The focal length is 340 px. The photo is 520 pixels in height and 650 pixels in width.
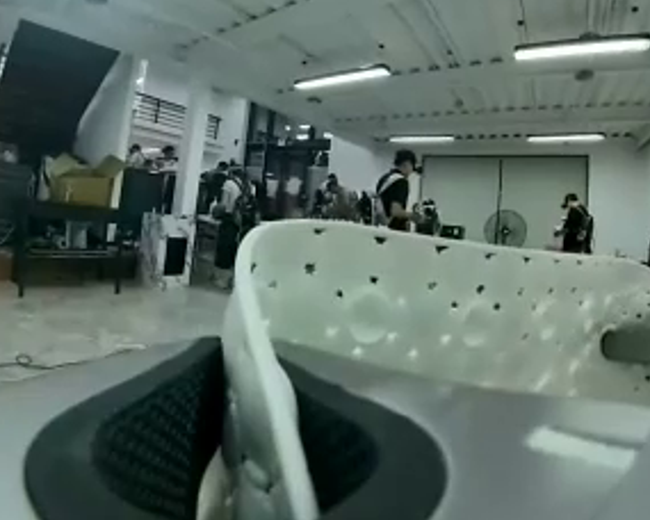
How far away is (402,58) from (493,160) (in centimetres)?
291.6

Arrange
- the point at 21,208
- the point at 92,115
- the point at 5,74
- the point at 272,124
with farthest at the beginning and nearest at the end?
the point at 272,124 → the point at 92,115 → the point at 5,74 → the point at 21,208

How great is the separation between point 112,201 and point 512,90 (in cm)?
528.3

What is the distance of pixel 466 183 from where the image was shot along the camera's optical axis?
599.7cm

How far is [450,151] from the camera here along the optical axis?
19.506 feet

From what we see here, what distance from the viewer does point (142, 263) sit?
11.695 ft

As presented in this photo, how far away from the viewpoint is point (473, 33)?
2.914 m

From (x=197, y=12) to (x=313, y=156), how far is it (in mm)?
3187

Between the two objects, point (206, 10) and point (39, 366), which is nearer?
point (39, 366)

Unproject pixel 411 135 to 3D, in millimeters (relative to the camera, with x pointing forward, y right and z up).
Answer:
(5537, 1498, 1969)

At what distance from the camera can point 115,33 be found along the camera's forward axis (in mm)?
2607

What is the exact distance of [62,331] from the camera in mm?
1991

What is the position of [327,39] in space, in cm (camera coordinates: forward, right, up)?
(325.3, 13.9, 232.8)

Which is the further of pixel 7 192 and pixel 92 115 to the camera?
pixel 92 115

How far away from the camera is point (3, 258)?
7.651 feet

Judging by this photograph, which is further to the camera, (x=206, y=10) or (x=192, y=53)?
(x=192, y=53)

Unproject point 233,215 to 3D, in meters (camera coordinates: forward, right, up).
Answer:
(3.863, -1.038, 0.495)

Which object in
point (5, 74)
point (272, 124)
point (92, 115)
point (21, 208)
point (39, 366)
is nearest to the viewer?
point (39, 366)

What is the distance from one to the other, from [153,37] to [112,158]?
153.4 cm

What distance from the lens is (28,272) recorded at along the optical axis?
102.97 inches

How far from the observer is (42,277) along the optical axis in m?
2.743

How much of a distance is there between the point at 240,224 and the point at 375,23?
2.604m

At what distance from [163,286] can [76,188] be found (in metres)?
1.401
